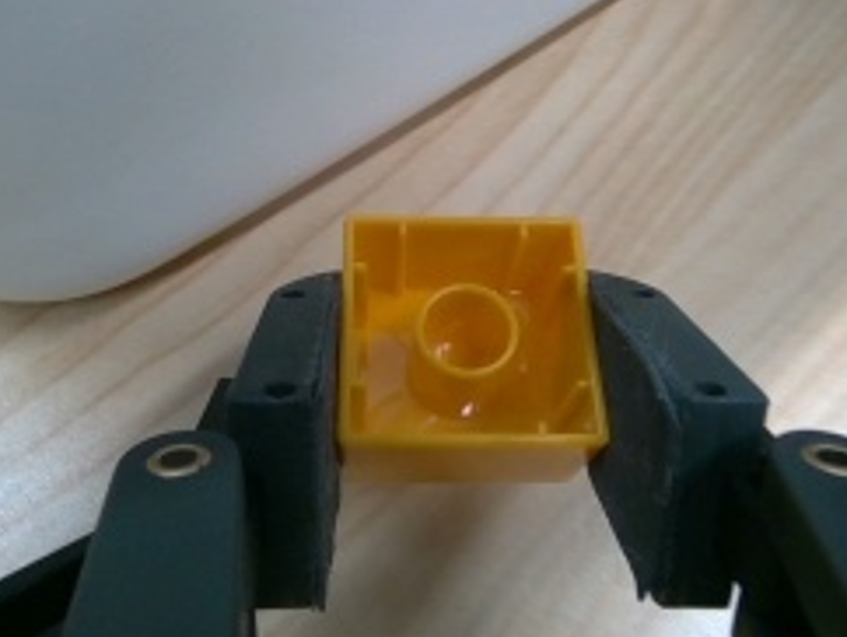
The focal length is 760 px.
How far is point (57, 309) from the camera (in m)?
0.133
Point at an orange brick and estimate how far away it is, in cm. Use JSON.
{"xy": [463, 400], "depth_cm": 9.6}
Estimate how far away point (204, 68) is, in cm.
9.7
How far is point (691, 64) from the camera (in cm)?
17.4
